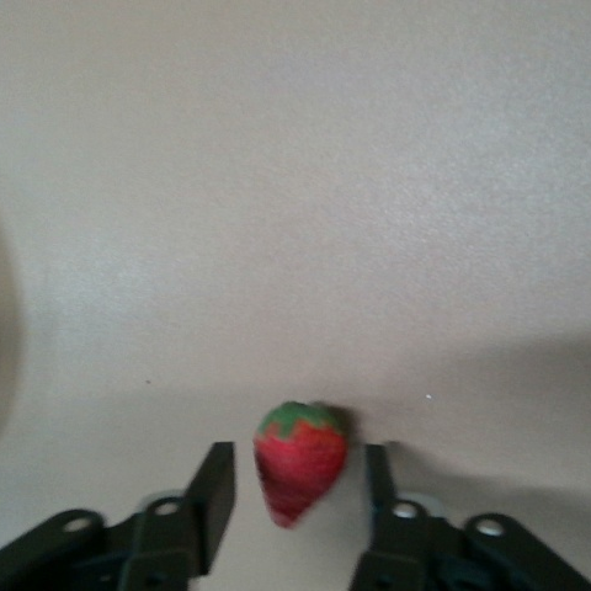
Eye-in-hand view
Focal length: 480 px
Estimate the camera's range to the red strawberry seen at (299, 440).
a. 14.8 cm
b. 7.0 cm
a
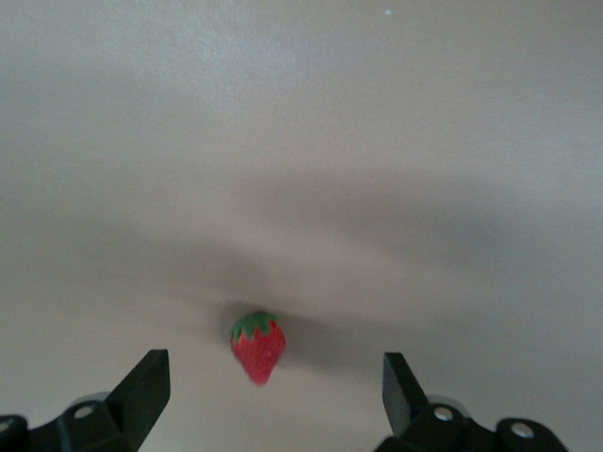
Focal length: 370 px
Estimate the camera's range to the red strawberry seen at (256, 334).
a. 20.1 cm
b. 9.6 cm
a
